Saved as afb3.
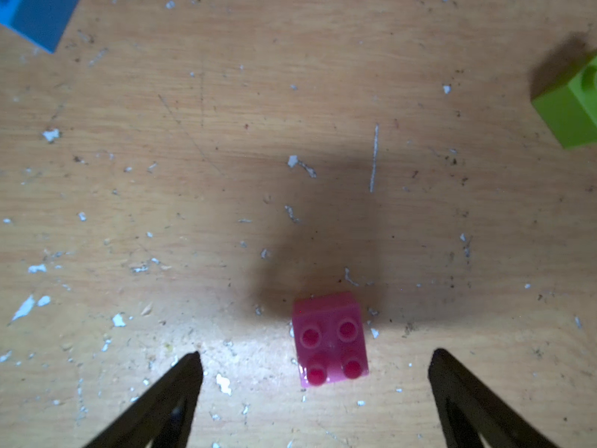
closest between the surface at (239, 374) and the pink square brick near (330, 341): The pink square brick near (330, 341).
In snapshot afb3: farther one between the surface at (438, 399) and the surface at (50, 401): The surface at (50, 401).
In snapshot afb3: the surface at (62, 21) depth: 0.123 metres.
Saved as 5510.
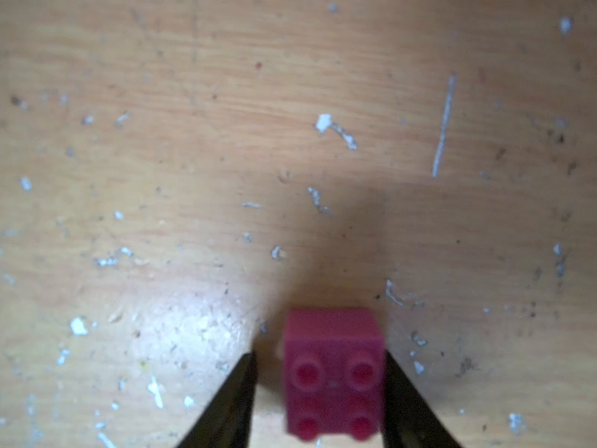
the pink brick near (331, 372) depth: 0.077 metres.
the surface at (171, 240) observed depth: 0.094 metres.
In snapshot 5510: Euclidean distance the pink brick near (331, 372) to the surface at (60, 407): 0.110 metres.
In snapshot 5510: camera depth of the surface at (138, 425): 0.103 metres.
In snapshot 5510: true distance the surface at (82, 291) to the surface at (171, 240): 0.039 metres.
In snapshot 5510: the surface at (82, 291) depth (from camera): 0.097 metres.
